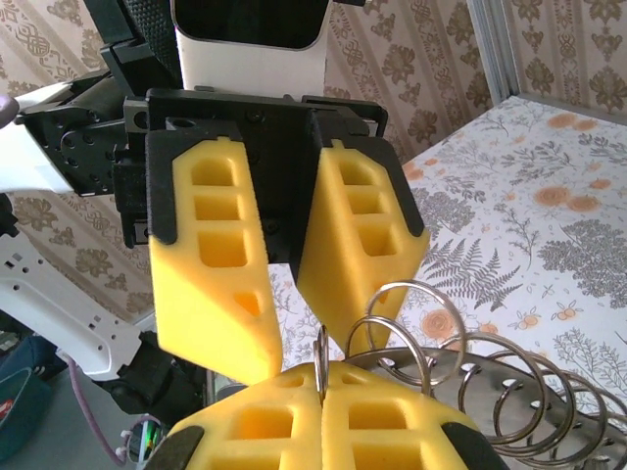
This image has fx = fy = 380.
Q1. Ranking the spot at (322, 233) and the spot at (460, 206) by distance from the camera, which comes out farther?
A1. The spot at (460, 206).

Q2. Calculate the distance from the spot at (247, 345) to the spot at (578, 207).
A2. 530mm.

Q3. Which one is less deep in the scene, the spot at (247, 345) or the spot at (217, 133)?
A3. The spot at (247, 345).

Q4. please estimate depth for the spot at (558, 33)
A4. 603mm.

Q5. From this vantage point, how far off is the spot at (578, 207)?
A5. 478mm.

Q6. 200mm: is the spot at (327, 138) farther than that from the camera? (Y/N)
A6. N.

